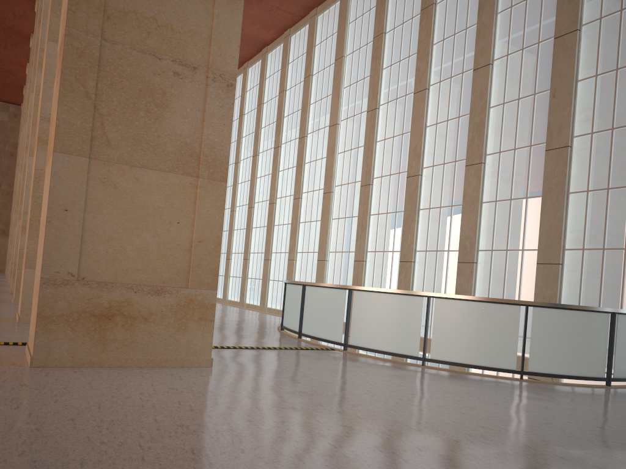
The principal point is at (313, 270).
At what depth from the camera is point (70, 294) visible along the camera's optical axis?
29.5 feet

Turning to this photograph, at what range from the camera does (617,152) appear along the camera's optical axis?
14856 mm

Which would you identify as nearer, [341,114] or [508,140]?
[508,140]

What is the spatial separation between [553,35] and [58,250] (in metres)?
15.9

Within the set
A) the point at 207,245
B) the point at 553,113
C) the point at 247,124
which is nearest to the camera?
the point at 207,245

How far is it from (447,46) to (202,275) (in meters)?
15.9

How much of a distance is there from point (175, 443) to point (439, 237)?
16.6 meters

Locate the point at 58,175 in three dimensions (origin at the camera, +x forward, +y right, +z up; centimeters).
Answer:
(887, -417, 155)

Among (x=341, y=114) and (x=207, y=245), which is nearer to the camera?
(x=207, y=245)

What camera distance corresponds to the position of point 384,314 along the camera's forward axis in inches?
535

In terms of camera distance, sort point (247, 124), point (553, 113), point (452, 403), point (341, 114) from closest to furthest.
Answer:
point (452, 403) → point (553, 113) → point (341, 114) → point (247, 124)

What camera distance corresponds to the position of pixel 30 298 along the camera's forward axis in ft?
47.8

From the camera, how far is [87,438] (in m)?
5.44

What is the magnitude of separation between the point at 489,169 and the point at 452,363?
8.91 metres

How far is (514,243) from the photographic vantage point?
17.6 meters

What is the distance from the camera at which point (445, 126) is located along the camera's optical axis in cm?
2085

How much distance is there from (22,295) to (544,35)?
57.2 ft

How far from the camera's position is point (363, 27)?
26486 mm

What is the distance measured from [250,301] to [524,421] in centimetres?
2838

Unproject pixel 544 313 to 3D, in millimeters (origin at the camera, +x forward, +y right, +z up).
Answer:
(11991, 5129, -969)

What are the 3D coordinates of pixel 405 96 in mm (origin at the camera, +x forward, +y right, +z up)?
(23094, 3954, 7425)

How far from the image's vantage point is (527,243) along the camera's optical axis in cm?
1714
